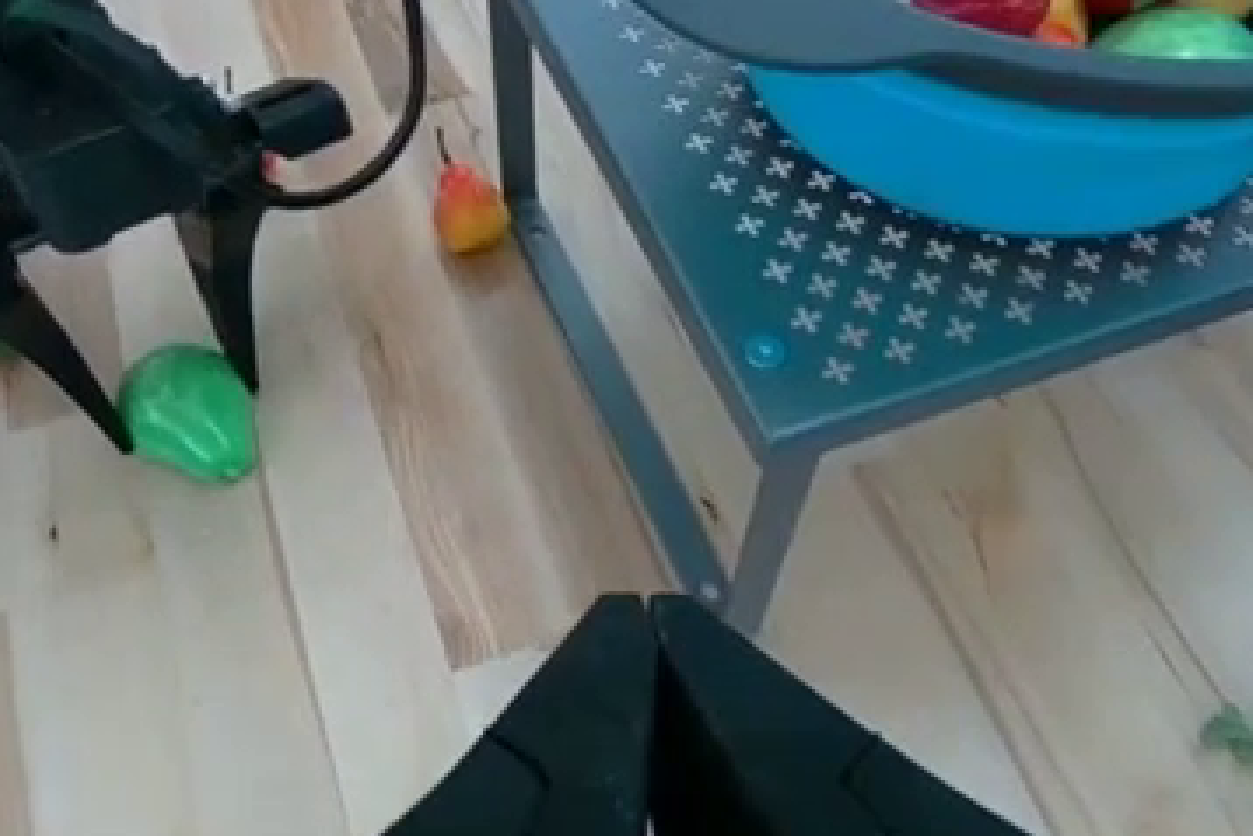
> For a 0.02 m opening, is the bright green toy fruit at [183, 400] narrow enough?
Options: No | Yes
No
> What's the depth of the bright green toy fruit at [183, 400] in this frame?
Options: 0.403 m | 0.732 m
0.403 m
